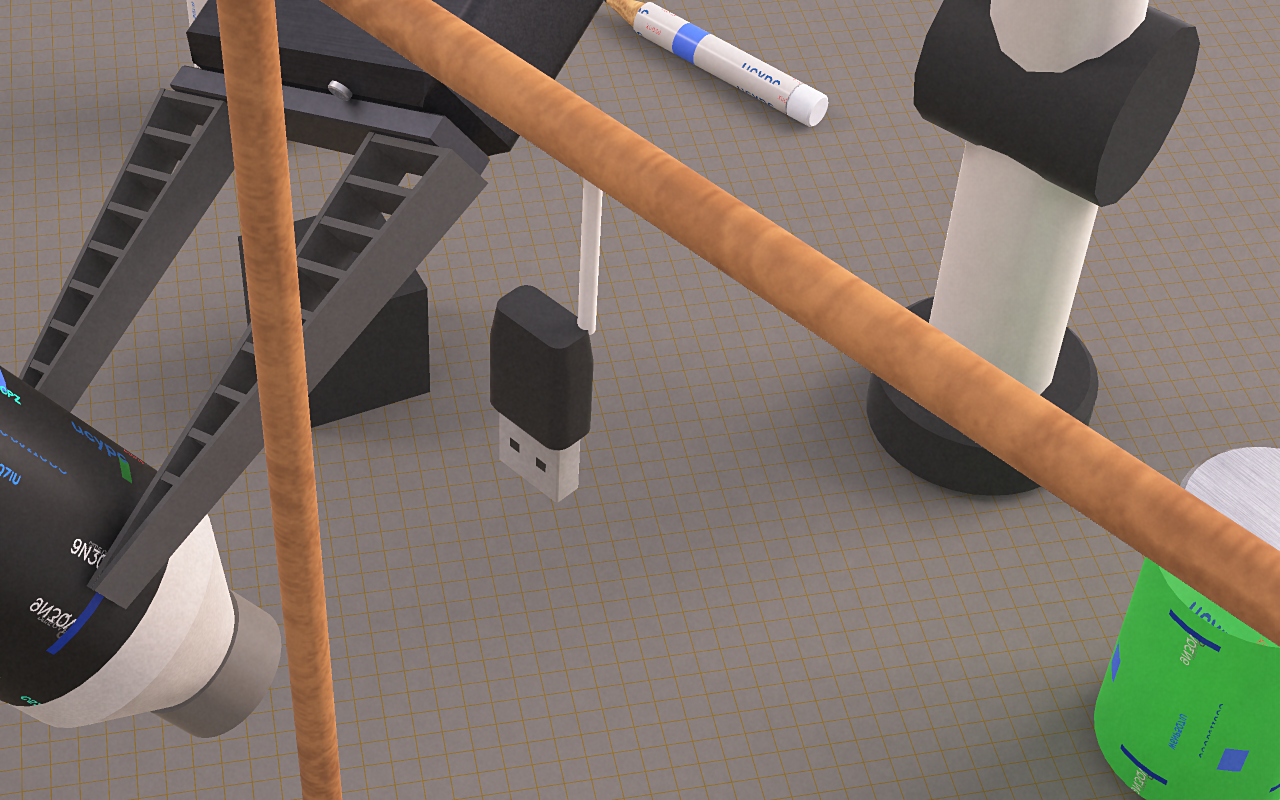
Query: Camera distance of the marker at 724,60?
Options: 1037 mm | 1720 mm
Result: 1037 mm
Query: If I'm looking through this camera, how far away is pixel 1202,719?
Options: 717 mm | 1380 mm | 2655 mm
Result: 717 mm
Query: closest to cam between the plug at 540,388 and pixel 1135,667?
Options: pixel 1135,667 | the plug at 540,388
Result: the plug at 540,388
